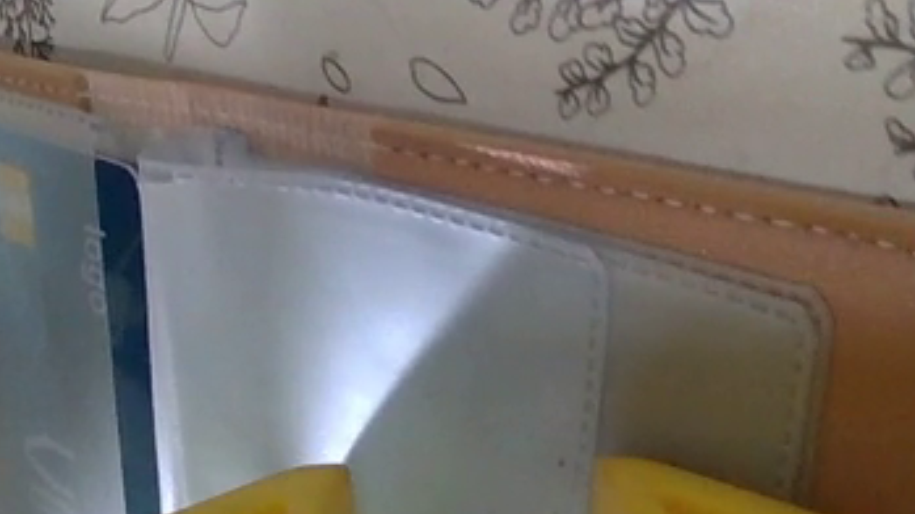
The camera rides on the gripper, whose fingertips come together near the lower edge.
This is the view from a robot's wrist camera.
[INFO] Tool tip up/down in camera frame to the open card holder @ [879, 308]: up
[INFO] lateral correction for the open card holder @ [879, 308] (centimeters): right by 3
